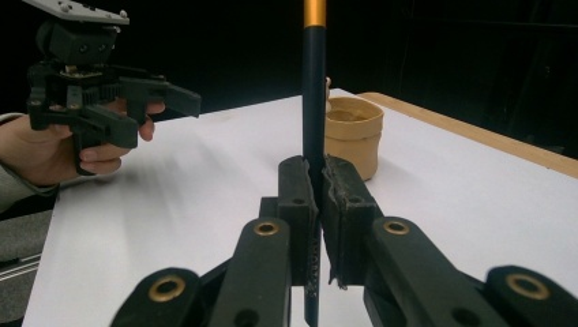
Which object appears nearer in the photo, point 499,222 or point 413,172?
point 499,222

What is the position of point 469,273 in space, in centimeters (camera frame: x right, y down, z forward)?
(13.5, 8.2, 21.9)

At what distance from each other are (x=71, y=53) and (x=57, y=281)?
0.186 m

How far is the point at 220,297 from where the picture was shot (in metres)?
0.048

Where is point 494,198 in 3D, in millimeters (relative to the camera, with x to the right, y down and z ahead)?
(207, 35, 296)

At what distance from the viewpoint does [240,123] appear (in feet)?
1.606

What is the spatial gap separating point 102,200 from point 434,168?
370mm

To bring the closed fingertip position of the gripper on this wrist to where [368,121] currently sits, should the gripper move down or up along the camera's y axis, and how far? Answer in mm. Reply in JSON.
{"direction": "up", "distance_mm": 46}

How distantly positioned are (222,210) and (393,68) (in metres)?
1.420

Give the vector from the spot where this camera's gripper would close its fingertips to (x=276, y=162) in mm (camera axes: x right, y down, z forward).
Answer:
(-24, -7, 258)

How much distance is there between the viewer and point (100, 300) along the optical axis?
8.02 inches

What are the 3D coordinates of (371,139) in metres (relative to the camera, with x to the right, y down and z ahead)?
(0.083, -0.024, 0.295)

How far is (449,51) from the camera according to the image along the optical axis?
135.8cm

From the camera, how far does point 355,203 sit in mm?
72

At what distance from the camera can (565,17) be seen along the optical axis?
135.8 cm

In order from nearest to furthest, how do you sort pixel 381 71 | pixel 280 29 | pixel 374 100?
1. pixel 374 100
2. pixel 280 29
3. pixel 381 71

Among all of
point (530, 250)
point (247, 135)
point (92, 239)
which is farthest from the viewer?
point (247, 135)

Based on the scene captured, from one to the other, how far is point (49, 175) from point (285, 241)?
1.147 ft

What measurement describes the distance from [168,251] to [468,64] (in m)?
1.546

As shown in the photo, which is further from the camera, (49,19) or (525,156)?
(525,156)

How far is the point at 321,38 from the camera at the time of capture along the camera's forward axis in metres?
0.083

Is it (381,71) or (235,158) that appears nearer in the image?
(235,158)

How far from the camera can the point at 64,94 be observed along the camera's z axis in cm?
24.8

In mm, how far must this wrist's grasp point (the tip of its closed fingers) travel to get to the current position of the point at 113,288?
188

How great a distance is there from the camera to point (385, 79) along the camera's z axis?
1443mm

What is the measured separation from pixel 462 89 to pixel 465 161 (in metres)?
1.279

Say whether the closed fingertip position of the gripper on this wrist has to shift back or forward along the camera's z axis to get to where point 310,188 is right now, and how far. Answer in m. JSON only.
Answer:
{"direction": "back", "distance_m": 0.034}
